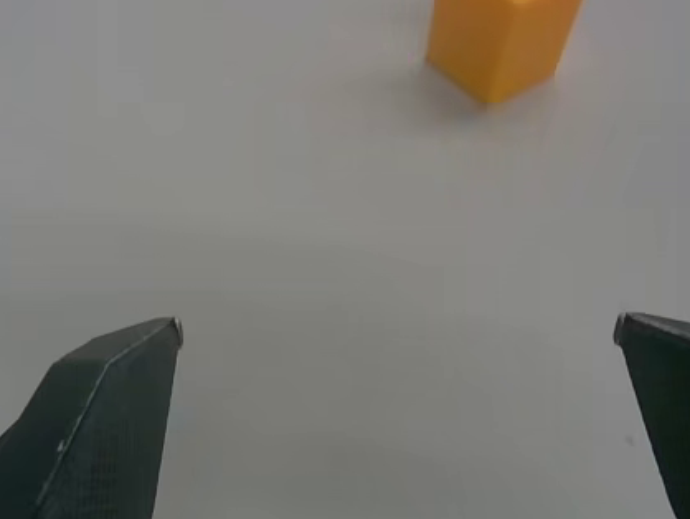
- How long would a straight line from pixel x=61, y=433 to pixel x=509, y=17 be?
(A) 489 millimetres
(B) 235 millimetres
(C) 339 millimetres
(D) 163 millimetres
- (D)
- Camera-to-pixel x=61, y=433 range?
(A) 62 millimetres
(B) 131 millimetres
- (A)
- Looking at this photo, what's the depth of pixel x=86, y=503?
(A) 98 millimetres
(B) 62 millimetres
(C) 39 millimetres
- (B)
